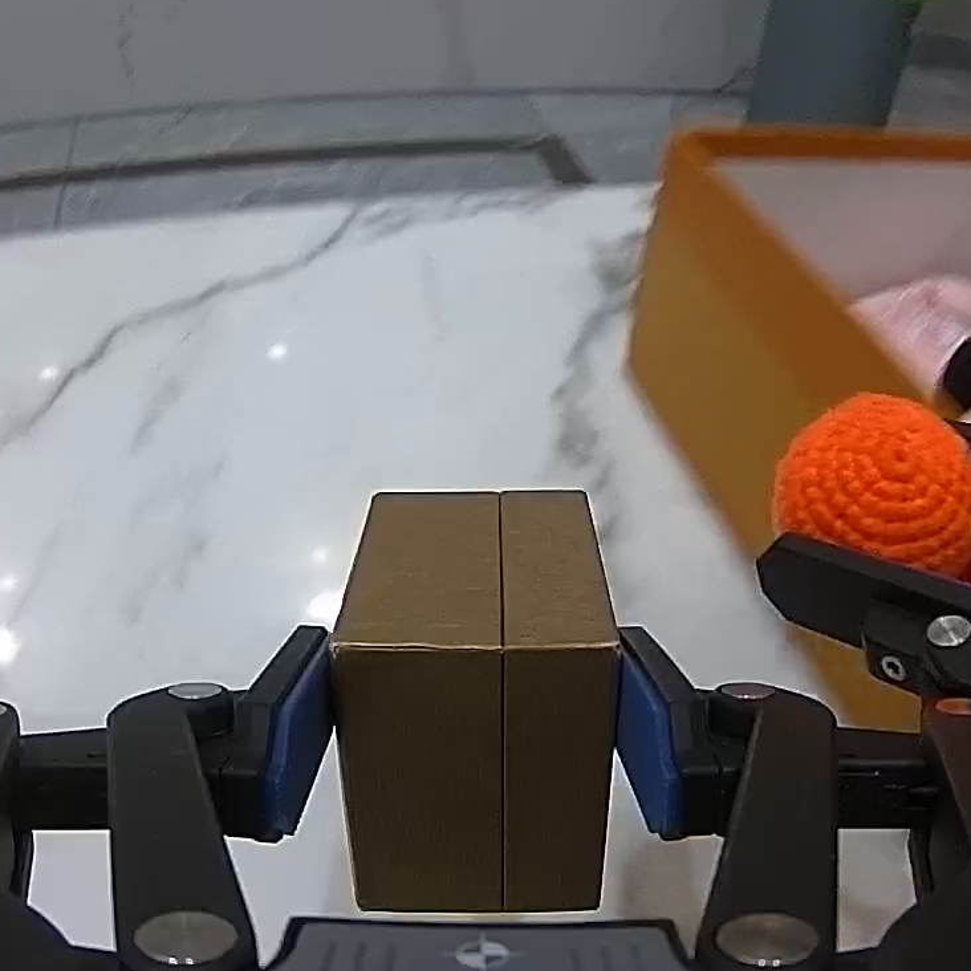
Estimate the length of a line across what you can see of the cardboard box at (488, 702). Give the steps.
Actual size ≈ 3.6 cm
Edges: (336, 702), (614, 702)
Apparent size = 614 − 336 = 278 px
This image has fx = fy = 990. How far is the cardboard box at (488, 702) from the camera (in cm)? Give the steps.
Depth = focal length × actual size / apparent size = 990 × 3.6 / 278 = 12.8 cm
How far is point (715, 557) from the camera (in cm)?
36.6
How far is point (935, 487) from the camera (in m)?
0.165
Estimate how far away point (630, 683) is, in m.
0.119
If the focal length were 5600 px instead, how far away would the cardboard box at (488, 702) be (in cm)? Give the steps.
Depth = focal length × actual size / apparent size = 5600 × 3.6 / 278 = 72.5 cm
